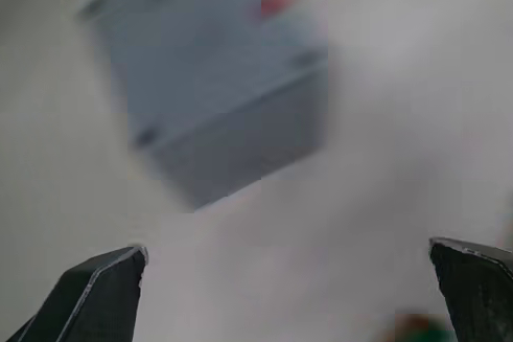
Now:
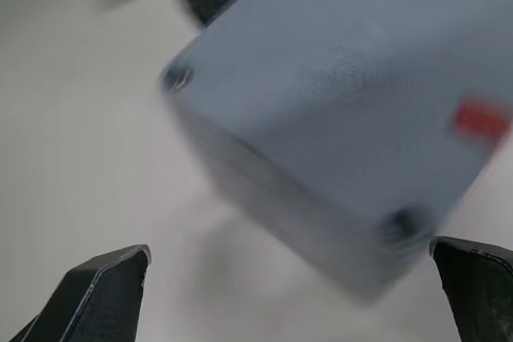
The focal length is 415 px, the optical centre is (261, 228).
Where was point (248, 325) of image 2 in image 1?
[167, 254]
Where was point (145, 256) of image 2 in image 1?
on the gripper
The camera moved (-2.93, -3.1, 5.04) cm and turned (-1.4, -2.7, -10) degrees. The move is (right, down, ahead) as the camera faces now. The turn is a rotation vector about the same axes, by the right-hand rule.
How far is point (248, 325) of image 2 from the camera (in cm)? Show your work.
Same point in image 1: (167, 254)
Lens distortion: small
Corrected for the turn = (167, 254) rotated by (1.4, 2.7, 10) degrees = (185, 229)
Shift in y = 229 - 325 = -96 px
Pixels from centre = 229 - 228 = 1 px
Depth = (focal length × move down - pixels from centre × move ahead) / shift = (415 × (-3.1) - 1 × 5.04) / (-96) = (-1286.5 - 5.04) / (-96) = -1291.54 / (-96) = 13.5 cm
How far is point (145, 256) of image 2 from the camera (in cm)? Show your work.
Same point in image 1: it moves with the camera, so can't triangulate
Estimated depth ≈ 10.0 cm
